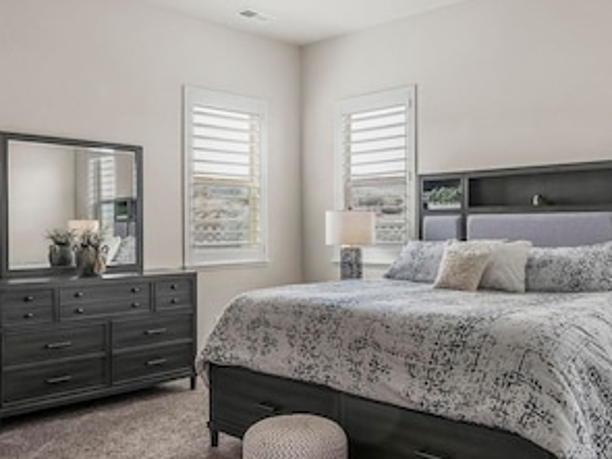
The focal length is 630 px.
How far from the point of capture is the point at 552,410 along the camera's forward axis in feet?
7.29

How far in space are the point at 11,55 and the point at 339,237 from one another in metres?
2.71

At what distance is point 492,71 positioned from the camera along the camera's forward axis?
4.94 metres

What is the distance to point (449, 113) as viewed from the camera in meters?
5.21

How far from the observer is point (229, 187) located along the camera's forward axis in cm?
582

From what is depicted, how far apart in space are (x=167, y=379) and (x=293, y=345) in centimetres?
197

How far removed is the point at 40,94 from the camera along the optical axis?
15.0ft

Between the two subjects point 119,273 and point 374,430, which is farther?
point 119,273

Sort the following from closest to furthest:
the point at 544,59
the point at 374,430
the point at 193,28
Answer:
1. the point at 374,430
2. the point at 544,59
3. the point at 193,28

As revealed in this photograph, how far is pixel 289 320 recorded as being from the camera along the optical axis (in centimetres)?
323

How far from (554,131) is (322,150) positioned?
90.4 inches

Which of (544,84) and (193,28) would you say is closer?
(544,84)

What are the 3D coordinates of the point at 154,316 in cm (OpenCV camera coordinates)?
(-111, 63, 472)

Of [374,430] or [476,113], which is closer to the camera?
[374,430]

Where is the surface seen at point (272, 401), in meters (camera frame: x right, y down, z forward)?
(-0.17, 0.87, 3.28)

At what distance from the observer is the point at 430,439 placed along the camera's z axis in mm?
2616

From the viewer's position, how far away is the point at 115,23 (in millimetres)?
4974

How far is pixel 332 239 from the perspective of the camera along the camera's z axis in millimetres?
5076

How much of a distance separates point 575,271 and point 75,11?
155 inches

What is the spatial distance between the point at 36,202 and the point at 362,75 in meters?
3.02

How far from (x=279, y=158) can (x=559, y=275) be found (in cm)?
319

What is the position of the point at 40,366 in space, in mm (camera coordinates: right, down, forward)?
(-1696, 870, 4146)

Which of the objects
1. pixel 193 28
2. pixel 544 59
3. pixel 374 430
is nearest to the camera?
pixel 374 430
